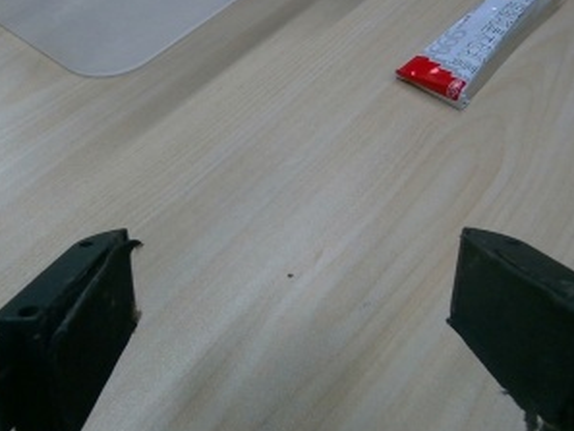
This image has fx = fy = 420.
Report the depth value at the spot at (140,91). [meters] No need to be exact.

~0.19 m

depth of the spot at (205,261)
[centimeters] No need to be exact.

~15 cm

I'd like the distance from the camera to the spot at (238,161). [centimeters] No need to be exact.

~17 cm

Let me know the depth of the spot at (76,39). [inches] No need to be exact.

~8 in

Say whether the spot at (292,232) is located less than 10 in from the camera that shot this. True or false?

true

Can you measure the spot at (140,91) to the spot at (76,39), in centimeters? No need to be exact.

~6 cm

